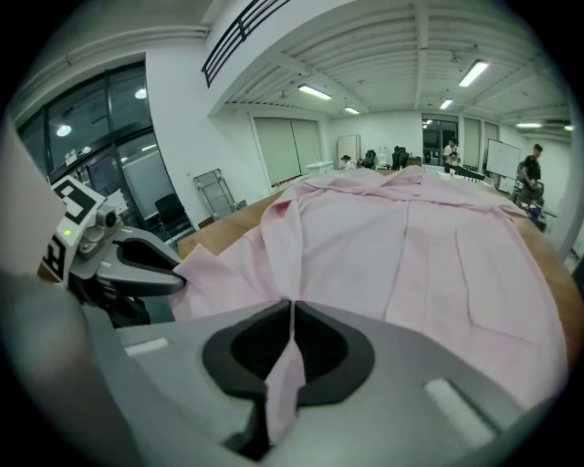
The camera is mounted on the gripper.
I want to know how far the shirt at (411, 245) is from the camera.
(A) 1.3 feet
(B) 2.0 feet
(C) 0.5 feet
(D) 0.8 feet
C
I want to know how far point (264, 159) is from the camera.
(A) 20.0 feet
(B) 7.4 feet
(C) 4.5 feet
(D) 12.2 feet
D
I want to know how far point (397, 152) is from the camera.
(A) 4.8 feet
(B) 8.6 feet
B
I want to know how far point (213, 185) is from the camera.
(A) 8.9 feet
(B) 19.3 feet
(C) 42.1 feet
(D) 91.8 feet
A
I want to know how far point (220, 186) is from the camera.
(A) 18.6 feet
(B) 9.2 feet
B
